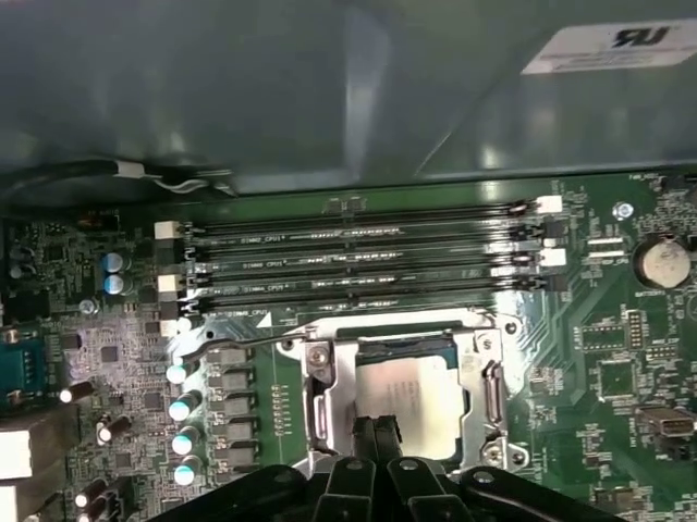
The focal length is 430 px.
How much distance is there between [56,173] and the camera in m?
0.122

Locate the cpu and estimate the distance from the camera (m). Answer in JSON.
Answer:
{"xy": [413, 394], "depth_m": 0.176}

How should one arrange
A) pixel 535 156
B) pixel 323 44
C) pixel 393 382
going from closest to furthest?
pixel 323 44 < pixel 535 156 < pixel 393 382

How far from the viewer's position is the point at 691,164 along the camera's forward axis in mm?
180

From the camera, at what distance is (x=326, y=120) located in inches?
4.20

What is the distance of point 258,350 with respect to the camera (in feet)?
0.598

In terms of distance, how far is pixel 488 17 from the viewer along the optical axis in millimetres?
63

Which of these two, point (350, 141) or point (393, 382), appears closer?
point (350, 141)

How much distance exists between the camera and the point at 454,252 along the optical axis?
0.596 ft

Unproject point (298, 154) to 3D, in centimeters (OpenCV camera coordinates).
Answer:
(-1.6, -3.6, 13.9)

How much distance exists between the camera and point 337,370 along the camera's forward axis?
0.565 feet

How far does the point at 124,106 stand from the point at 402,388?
13.8 centimetres

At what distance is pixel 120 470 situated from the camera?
18.2cm

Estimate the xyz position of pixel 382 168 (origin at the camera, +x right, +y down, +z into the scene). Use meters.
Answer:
(0.013, -0.036, 0.157)

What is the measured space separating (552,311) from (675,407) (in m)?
0.069

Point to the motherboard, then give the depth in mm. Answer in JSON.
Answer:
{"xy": [610, 359], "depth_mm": 186}

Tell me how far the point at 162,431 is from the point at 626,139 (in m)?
0.208

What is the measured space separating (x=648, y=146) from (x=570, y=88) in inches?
3.34

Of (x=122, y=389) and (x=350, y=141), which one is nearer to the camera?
(x=350, y=141)
